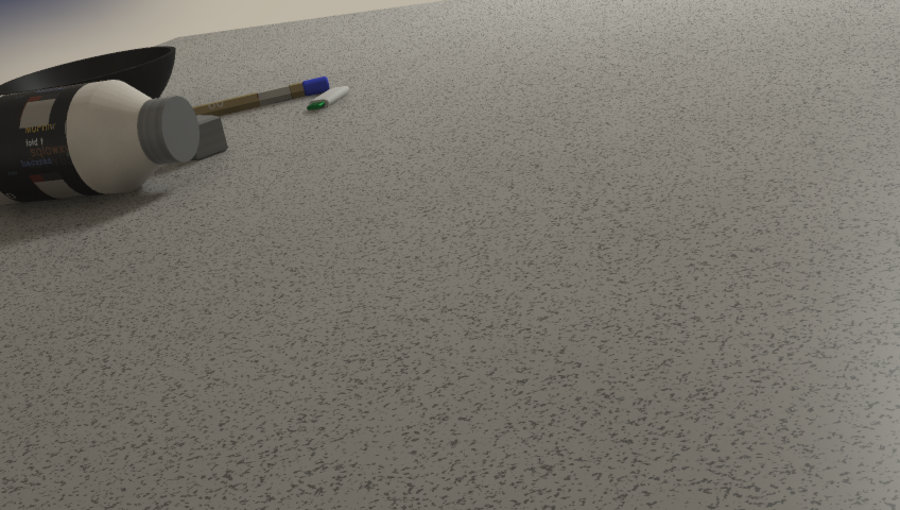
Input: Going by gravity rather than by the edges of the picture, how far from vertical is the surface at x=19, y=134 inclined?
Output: About 26°
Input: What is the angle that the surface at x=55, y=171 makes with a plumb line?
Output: About 17°
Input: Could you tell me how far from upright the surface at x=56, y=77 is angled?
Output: About 23°
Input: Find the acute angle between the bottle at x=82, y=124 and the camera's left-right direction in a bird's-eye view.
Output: About 20°
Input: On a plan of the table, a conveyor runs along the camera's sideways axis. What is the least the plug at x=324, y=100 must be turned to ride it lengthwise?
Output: About 71°
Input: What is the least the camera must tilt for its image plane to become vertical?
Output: About 18°
